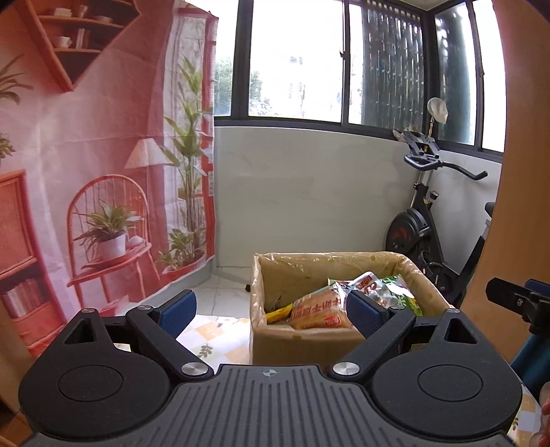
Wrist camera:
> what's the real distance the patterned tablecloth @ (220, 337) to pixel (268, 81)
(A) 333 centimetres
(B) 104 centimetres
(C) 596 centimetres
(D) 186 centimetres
D
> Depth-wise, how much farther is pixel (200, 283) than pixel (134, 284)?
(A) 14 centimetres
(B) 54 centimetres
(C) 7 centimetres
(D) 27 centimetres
B
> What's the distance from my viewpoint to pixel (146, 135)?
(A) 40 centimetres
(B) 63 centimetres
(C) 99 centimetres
C
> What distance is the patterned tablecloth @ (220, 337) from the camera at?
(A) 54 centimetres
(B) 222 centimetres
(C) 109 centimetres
A
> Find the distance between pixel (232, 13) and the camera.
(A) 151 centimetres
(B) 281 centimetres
A
